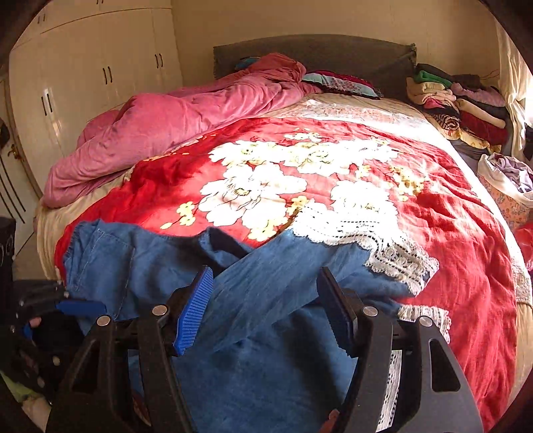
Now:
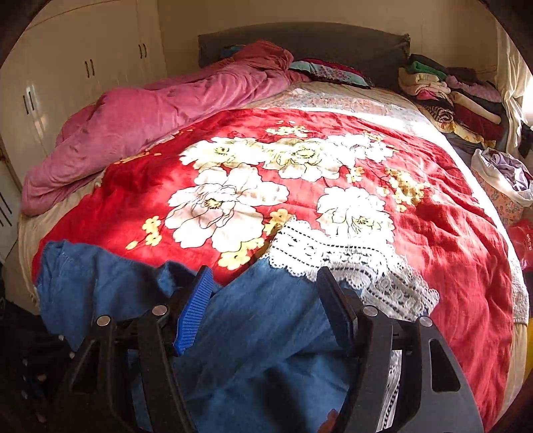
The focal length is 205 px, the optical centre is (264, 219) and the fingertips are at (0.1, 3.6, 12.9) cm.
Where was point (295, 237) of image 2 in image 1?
[313, 215]
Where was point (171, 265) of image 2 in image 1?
[212, 229]
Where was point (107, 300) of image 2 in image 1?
[144, 266]
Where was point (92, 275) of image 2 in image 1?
[129, 247]
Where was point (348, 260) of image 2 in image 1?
[358, 230]
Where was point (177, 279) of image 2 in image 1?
[217, 241]
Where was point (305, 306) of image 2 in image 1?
[324, 262]
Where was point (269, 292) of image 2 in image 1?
[294, 252]
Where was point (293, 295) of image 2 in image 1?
[314, 255]
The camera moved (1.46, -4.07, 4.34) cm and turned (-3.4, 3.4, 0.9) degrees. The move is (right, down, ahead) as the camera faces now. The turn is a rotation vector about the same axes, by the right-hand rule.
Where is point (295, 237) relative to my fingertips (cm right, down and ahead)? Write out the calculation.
Same point in image 1: (313, 215)
Lens distortion: small
Corrected for the turn = (313, 215) rotated by (3.4, -3.4, -0.9) degrees = (300, 202)
Shift in y = 202 - 237 = -35 px
Pixels from centre = 202 - 219 = -17 px
Depth = (focal length * move down - pixels from centre * move ahead) / shift = (205 * (-4.07) - (-17) * 4.34) / (-35) = (-834.35 - (-73.78)) / (-35) = -760.57 / (-35) = 21.7 cm
Right of the camera = (x - centre x) * depth / focal length = (295 - 264) * 21.7 / 205 = 3.3 cm
Down from the camera = (y - centre y) * depth / focal length = (237 - 219) * 21.7 / 205 = 1.9 cm
Offset = (right, down, depth) - fingertips = (3.3, 1.9, 21.7) - (0.1, 3.6, 12.9) = (3.2, -1.7, 8.8) cm
Between the fingers? no
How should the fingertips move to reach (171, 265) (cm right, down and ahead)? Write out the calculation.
Same point in image 1: (212, 229)
Lens distortion: too large to triangulate
Depth: about 16.4 cm
Right of the camera: about -8.1 cm
Down from the camera: about 4.0 cm
Offset = (right, down, depth) - fingertips = (-8.1, 4.0, 16.4) - (0.1, 3.6, 12.9) = (-8.2, 0.4, 3.5) cm
Between the fingers? no
